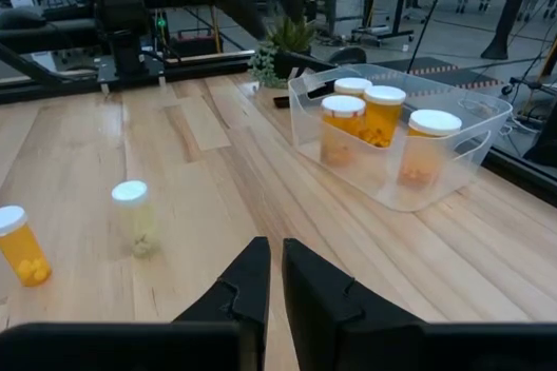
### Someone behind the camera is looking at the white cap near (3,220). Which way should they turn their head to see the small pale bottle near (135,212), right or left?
right

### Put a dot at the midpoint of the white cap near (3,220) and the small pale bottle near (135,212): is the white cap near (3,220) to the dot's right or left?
left

